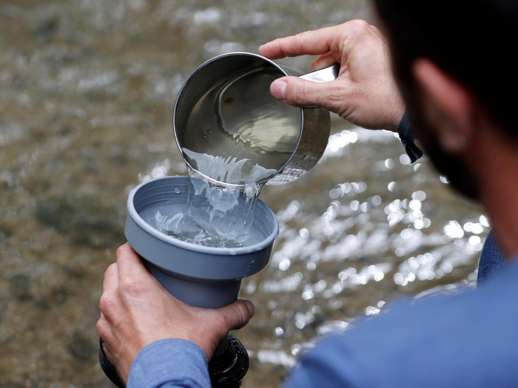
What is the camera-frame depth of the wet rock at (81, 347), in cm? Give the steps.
Opposite edges: (70, 339), (93, 353)
Physical span parallel to the image plane ≈ 9.7 cm
Span in pixels = √((93 − 70)² + (353 − 339)²) = 27 px
Focal length ≈ 650 px
Depth = focal length × physical span / span in pixels = 650 × 9.7 / 27 = 233.5 cm
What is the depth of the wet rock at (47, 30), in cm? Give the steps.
Opposite edges: (55, 16), (39, 42)
Physical span parallel to the image plane ≈ 21.8 cm
Span in pixels = √((55 − 39)² + (42 − 16)²) = 31 px
Depth = focal length × physical span / span in pixels = 650 × 21.8 / 31 = 457.1 cm
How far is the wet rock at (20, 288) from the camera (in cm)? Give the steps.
Opposite edges: (20, 273), (20, 300)
Physical span parallel to the image plane ≈ 11.0 cm
Span in pixels = 300 − 273 = 27 px
Depth = focal length × physical span / span in pixels = 650 × 11.0 / 27 = 264.8 cm
